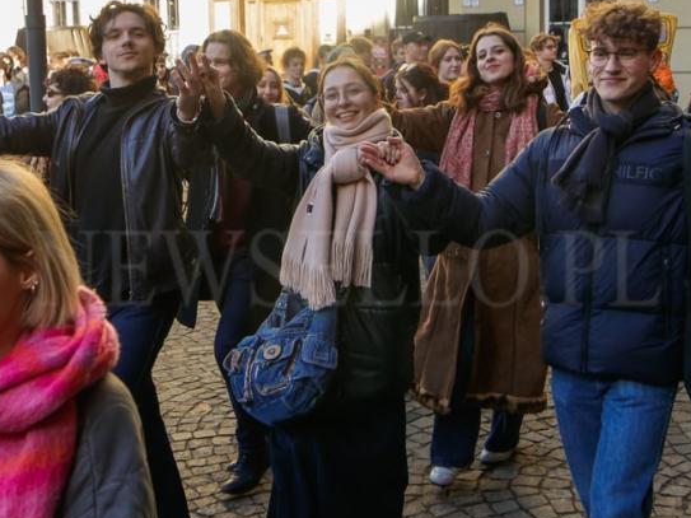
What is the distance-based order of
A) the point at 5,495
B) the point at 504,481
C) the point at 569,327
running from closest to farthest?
the point at 5,495, the point at 569,327, the point at 504,481

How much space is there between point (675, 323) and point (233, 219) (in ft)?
7.48

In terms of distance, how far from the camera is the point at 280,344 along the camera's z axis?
12.1 ft

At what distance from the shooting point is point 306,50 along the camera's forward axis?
20.3 metres

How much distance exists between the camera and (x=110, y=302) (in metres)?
4.34

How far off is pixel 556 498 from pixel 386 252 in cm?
178

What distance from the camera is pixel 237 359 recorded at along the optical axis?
3792mm

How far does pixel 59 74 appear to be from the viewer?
25.0 ft

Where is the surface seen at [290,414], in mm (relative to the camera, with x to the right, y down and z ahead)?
(-167, 473, 3616)

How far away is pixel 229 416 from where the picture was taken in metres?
6.33

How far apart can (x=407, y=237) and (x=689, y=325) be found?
0.96 m

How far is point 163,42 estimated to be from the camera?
183 inches

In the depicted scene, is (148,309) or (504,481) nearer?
(148,309)

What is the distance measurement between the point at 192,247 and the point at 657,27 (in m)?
1.90

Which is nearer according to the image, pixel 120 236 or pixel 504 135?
pixel 120 236

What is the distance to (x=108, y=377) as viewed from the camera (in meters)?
2.20

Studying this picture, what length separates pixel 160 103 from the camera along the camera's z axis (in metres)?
4.40

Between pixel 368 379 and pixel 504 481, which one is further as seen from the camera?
pixel 504 481

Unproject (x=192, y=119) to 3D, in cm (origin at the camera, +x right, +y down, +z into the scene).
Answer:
(-53, -49, 415)

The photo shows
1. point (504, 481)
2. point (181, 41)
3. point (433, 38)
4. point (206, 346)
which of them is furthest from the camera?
point (181, 41)

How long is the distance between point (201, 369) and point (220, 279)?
95.1 inches

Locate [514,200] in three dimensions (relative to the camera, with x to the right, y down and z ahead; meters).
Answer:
(0.53, -0.18, 3.70)

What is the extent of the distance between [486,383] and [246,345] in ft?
5.66
